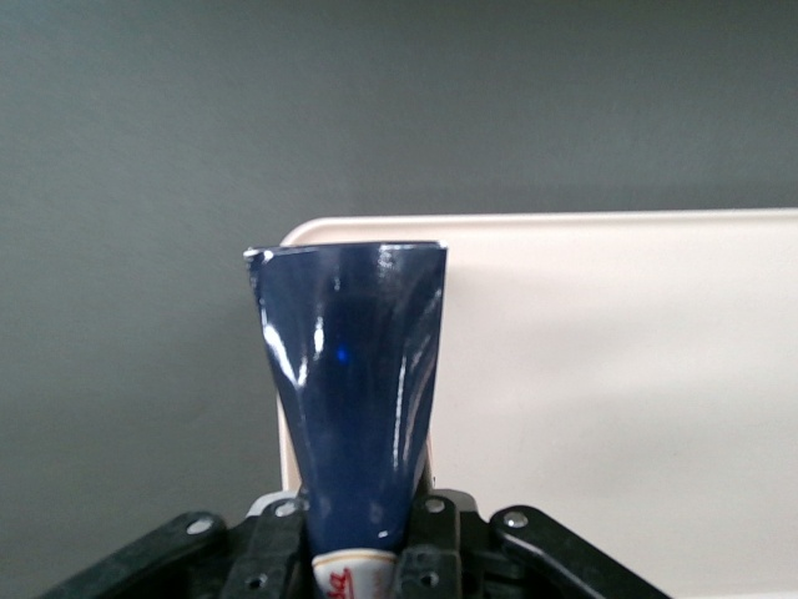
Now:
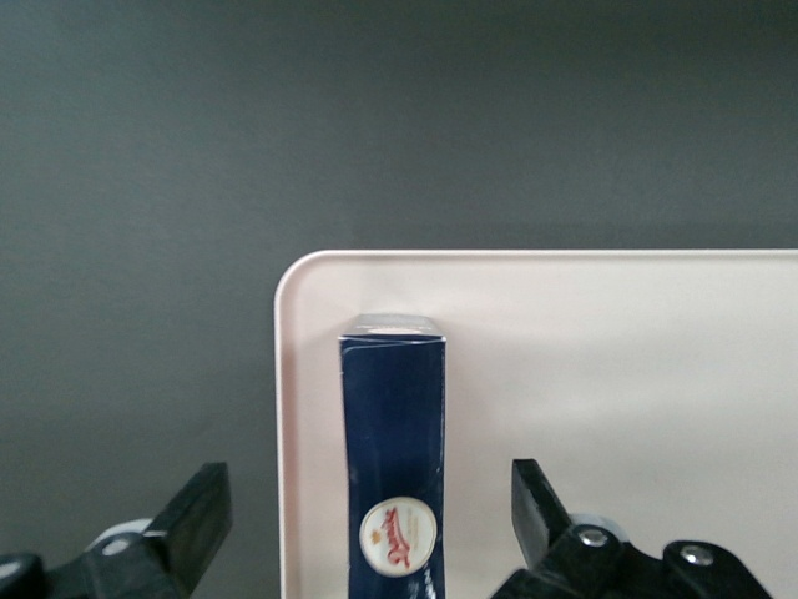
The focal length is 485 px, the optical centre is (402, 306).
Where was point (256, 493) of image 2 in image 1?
[257, 479]
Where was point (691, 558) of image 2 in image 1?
on the gripper
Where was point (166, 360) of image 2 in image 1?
[156, 341]
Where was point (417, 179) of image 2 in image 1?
[420, 139]
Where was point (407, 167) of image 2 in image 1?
[409, 127]
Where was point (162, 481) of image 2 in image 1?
[157, 469]
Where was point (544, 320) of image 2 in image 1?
[559, 289]
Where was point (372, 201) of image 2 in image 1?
[372, 164]
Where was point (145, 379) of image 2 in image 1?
[134, 363]
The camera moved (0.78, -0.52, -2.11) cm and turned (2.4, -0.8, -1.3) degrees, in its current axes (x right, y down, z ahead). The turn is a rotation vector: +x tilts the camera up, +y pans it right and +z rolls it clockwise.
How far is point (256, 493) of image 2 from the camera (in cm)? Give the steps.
Match in image 1: (257, 479)
Lens distortion: small
Without the rotation = (257, 479) rotated by (-2.4, 0.8, 1.3) degrees = (258, 498)
Disparity in y = 498 - 493 = 5 px, too small to triangulate
Depth by eye: about 32.2 cm
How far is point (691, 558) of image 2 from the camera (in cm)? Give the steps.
Match in image 1: it moves with the camera, so can't triangulate
Depth by eye: about 9.2 cm
